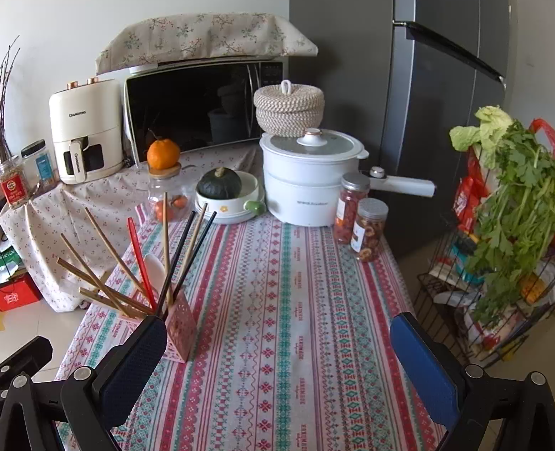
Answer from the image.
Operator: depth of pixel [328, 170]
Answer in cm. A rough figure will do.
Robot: 52 centimetres
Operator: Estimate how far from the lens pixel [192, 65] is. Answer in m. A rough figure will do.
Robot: 0.58 metres
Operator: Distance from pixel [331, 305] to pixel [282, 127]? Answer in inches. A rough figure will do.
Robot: 16 inches
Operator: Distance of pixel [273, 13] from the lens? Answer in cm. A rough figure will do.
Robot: 84 centimetres
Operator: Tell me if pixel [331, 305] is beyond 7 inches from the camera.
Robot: yes
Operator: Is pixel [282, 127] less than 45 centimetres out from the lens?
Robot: no
